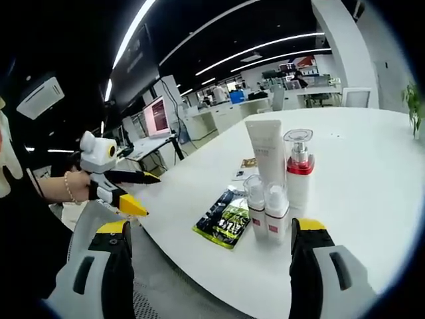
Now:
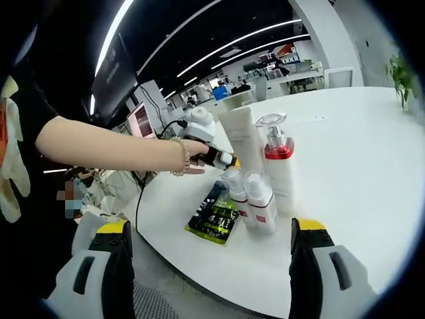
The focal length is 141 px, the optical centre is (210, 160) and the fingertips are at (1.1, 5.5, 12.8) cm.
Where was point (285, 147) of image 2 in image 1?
[307, 163]
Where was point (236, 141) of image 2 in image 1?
[261, 150]
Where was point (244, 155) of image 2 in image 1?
[268, 166]
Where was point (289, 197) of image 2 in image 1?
[301, 210]
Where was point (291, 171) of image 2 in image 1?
[308, 187]
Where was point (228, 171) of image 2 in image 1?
[250, 179]
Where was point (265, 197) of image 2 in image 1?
[282, 209]
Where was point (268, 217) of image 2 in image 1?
[281, 228]
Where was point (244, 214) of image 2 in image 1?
[257, 222]
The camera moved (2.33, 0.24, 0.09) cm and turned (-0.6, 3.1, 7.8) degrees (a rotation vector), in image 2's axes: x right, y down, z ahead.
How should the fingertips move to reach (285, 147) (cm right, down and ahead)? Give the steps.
Match in image 1: (307, 163)
Lens distortion: too large to triangulate
Depth by eye ≈ 15.5 cm
Right of the camera ≈ 9.3 cm
Down from the camera ≈ -1.6 cm
From the fingertips = (right, down, depth) - fingertips = (9.3, -1.6, 15.5) - (1.1, 5.5, 12.8) = (8.2, -7.1, 2.7) cm
Would the fingertips close on that exact spot? no
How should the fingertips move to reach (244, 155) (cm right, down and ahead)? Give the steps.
Match in image 1: (268, 166)
Lens distortion: too large to triangulate
Depth by eye ≈ 20.5 cm
Right of the camera ≈ 5.1 cm
Down from the camera ≈ -0.6 cm
From the fingertips = (right, down, depth) - fingertips = (5.1, -0.6, 20.5) - (1.1, 5.5, 12.8) = (4.0, -6.1, 7.7) cm
Would the fingertips close on that exact spot? no
